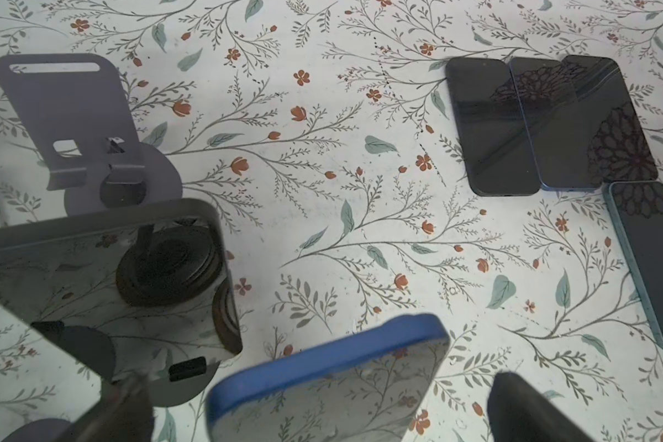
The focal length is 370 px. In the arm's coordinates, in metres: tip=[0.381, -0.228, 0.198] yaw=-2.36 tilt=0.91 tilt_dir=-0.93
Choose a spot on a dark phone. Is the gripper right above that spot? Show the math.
Dark phone: at (584, 125)
Where the gripper would land: (328, 390)
Gap right in the picture ≈ 0.294 m
Gap up in the picture ≈ 0.213 m
Picture right, in the arm's axes = (cos(yaw), sin(yaw)) = (cos(-2.36), sin(-2.36)) = (-0.710, -0.704)
Picture up, in the arm's axes = (-sin(yaw), cos(yaw)) = (0.704, -0.710)
Move = gap right × picture right + gap up × picture up = 0.294 × (-0.710, -0.704) + 0.213 × (0.704, -0.710) = (-0.059, -0.358) m
New position = tip + move = (0.381, -0.228) + (-0.059, -0.358) = (0.322, -0.586) m
Length of the move = √((-0.059)² + (-0.358)²) = 0.363 m
Lined up (within 0.02 m)? 0.363 ≥ 0.02, so no
